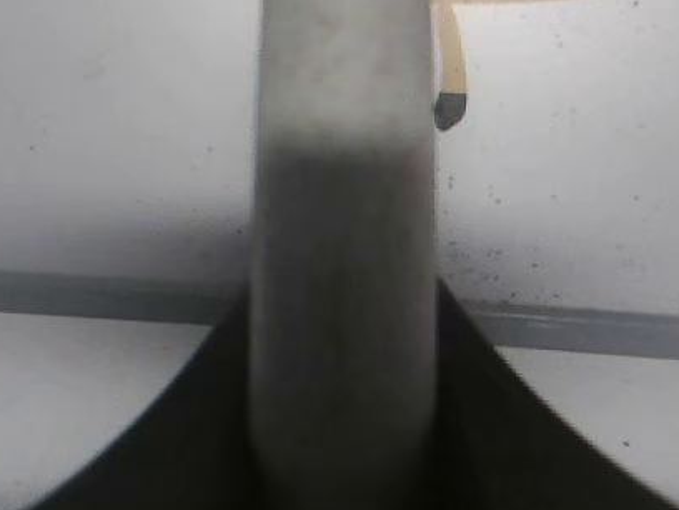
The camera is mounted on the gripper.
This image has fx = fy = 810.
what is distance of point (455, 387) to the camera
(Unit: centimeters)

Approximately 9.0 centimeters.

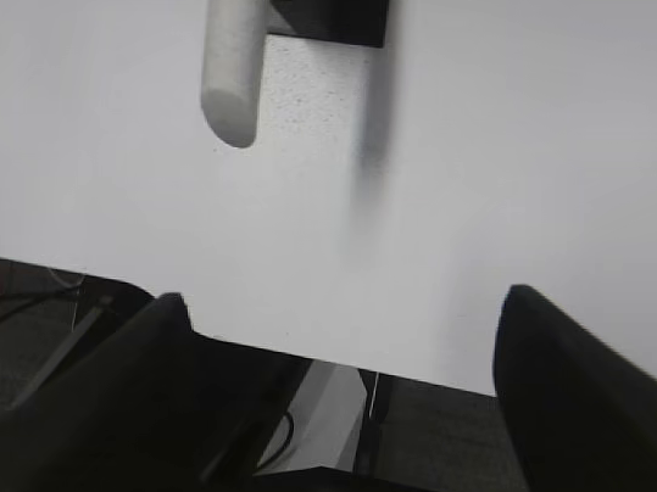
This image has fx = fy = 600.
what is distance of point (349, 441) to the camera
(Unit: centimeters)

Approximately 83.0 centimeters.

